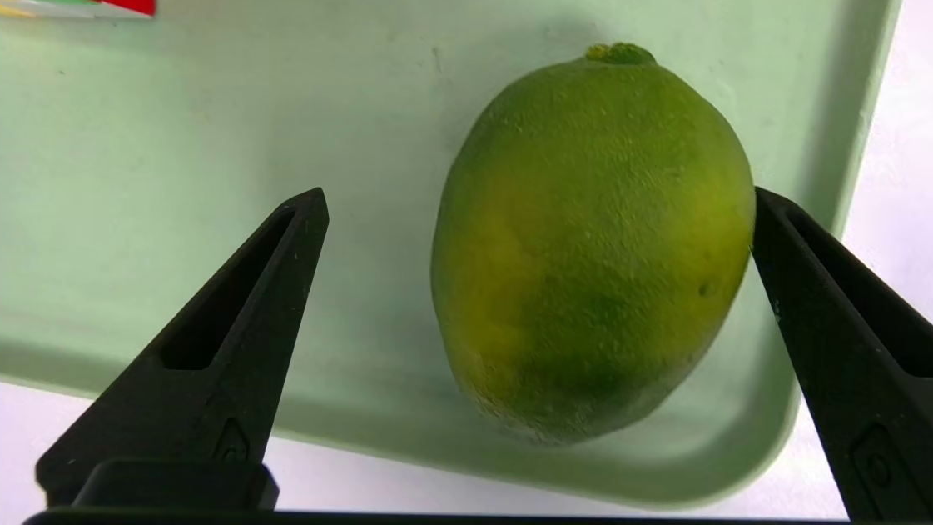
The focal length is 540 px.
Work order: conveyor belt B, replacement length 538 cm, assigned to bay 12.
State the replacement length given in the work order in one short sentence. The replacement length is 538 cm.
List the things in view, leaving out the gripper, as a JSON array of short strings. ["green fruit", "pale green tray", "partly visible colorful object", "white surface"]
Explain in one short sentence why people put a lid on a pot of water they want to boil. A lid traps heat, so the water boils faster.
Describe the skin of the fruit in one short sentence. The skin is finely dimpled and green with yellowish patches.
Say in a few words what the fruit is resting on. A pale green tray
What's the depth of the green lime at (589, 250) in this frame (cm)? Approximately 8.7 cm.
